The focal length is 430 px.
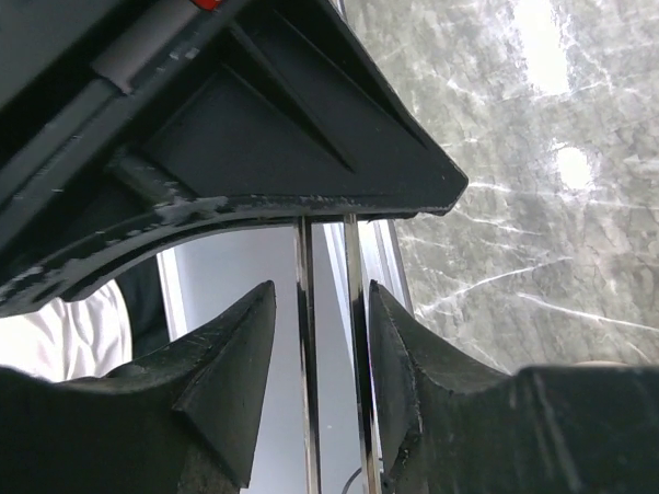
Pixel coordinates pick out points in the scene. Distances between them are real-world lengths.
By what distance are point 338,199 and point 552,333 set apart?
27.1cm

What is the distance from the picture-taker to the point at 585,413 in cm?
3.1

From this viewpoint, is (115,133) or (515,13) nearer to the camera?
(115,133)

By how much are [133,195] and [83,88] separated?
0.02 meters

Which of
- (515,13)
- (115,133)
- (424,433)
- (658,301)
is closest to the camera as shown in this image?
(424,433)

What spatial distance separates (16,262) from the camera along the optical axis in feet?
0.27

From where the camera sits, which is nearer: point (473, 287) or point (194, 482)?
point (194, 482)

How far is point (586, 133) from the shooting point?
28.7 centimetres

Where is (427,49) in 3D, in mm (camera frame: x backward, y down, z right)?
(-372, -173, 86)

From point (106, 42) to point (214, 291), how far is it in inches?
24.55

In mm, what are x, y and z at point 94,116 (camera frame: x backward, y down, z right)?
(-83, -25, -45)

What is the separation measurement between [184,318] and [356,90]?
729 mm

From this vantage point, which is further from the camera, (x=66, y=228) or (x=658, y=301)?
(x=658, y=301)

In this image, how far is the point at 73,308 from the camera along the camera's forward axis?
95.9 centimetres

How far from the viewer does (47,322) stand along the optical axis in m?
0.93

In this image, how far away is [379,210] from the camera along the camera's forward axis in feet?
0.39

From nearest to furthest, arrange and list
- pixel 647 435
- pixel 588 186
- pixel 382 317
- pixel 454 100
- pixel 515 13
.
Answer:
pixel 647 435 < pixel 382 317 < pixel 588 186 < pixel 515 13 < pixel 454 100

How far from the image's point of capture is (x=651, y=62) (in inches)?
10.13

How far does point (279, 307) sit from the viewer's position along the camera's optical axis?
0.55m

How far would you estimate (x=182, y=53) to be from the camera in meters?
0.09

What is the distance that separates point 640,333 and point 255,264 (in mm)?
439

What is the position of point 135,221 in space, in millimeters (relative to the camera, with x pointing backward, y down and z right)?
(-90, -5, -40)

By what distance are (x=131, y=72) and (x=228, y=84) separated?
0.03 meters
